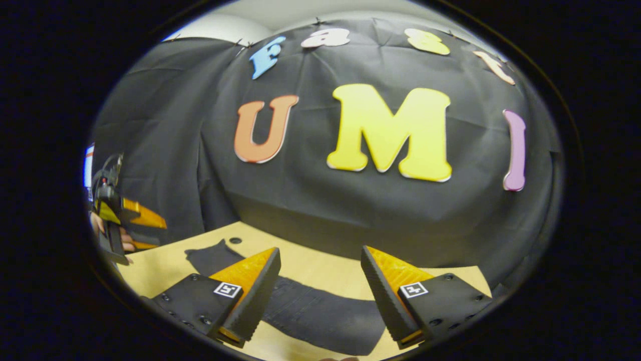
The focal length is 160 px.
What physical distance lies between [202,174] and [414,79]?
1003 mm

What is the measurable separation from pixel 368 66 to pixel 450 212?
2.063 feet

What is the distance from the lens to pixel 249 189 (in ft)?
2.091

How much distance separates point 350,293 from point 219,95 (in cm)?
103.7

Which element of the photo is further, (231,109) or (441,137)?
(231,109)

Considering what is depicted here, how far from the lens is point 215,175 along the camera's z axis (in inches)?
26.06

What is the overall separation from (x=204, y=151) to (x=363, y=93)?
0.743 metres

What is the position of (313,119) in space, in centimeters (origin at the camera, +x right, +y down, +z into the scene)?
(-2.8, -25.5, 51.3)

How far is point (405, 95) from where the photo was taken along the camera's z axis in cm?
38.7

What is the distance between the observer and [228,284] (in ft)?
0.212

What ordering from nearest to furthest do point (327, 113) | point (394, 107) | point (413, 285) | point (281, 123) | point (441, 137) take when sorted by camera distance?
point (413, 285) < point (441, 137) < point (394, 107) < point (327, 113) < point (281, 123)

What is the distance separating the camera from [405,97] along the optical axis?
38.8cm

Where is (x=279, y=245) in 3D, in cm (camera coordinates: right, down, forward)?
(-17.4, 28.9, 60.9)

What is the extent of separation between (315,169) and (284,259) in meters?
0.383

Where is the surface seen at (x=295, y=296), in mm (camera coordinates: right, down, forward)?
(-70, 337, 327)

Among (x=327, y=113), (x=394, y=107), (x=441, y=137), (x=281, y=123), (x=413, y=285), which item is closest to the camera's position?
(x=413, y=285)

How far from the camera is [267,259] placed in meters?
0.114

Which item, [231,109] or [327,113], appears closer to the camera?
[327,113]

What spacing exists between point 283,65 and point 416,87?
0.570m

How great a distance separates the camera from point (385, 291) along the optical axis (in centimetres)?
6.9

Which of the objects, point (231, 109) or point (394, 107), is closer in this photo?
point (394, 107)

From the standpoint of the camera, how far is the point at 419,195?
40.1 centimetres

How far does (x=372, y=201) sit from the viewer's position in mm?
458
